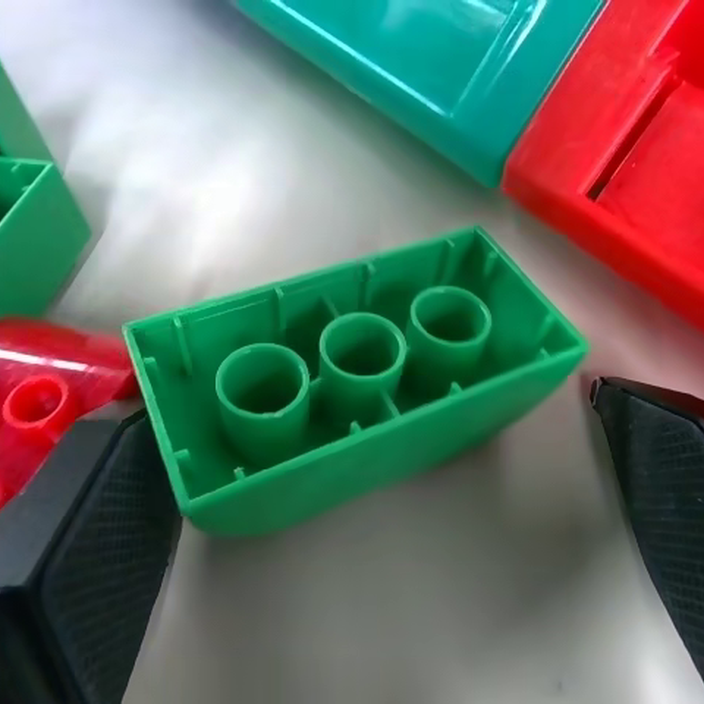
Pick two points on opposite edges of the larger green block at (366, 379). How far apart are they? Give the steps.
Actual size ≈ 3.3 cm
Edges: (335, 267), (395, 482)
Apparent size = √((395 - 335)² + (482 - 267)²) = 223 px
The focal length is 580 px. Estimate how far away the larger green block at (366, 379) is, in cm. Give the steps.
Distance = focal length · actual size / apparent size = 580 · 3.3 / 223 = 8.6 cm
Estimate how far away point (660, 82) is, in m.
0.080
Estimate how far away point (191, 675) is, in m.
0.082
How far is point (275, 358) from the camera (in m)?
0.082
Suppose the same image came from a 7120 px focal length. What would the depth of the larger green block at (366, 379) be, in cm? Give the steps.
Distance = focal length · actual size / apparent size = 7120 · 3.3 / 223 = 105.4 cm
